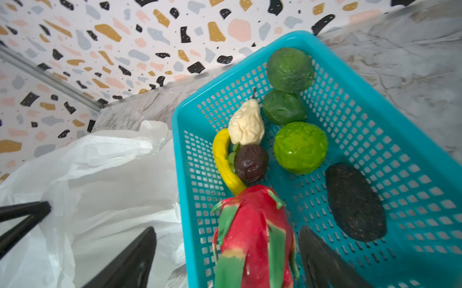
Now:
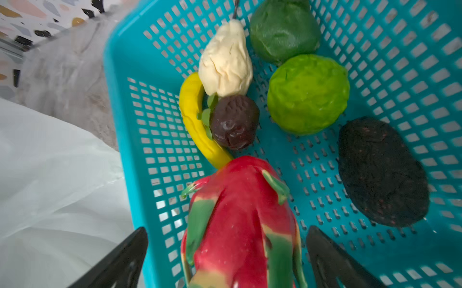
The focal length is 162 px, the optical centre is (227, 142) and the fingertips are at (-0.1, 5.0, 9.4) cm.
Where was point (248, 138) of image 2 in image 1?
[260, 173]
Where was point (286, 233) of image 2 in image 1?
[282, 227]
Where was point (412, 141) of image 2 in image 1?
[374, 180]
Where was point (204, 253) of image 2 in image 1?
[229, 238]
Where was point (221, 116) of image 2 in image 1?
[242, 157]
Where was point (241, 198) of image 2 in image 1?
[254, 206]
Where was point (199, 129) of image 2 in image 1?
[226, 166]
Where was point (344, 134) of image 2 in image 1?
[327, 174]
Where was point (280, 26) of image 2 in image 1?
[281, 105]
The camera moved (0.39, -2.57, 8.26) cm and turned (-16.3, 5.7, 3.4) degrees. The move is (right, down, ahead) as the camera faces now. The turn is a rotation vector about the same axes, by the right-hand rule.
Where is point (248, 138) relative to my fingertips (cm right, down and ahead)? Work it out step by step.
In image 1: (260, 173)
Lens distortion: small, but non-square pixels can throw off triangulation
Depth ≈ 17.4 cm
Right of the camera = (x − centre x) × depth / focal length = (248 − 227) × 17.4 / 162 = 2.3 cm
Down from the camera = (y − centre y) × depth / focal length = (138 − 142) × 17.4 / 162 = -0.4 cm
Offset = (right, down, depth) − fingertips = (2.3, -0.4, 17.4) − (-0.1, 5.0, 9.4) = (2.4, -5.4, 8.0) cm
Between the fingers? no
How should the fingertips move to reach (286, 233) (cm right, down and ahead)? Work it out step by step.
In image 1: (282, 227)
Lens distortion: small
With the camera's turn undone = (282, 227) rotated by (16.3, -5.7, -3.4) degrees = (263, 171)
Disparity in y = 171 − 233 = -62 px
Pixels from centre = 171 − 142 = 29 px
Depth = (focal length × move down − pixels from centre × move ahead) / disparity = (162 × (-2.57) − 29 × 8.26) / (-62) = (-416.34 − 239.54) / (-62) = -655.88 / (-62) = 10.6 cm
Right of the camera ≈ 3.9 cm
Down from the camera ≈ 5.6 cm
Offset = (right, down, depth) − fingertips = (3.9, 5.6, 10.6) − (-0.1, 5.0, 9.4) = (4.0, 0.6, 1.2) cm
Between the fingers? maybe
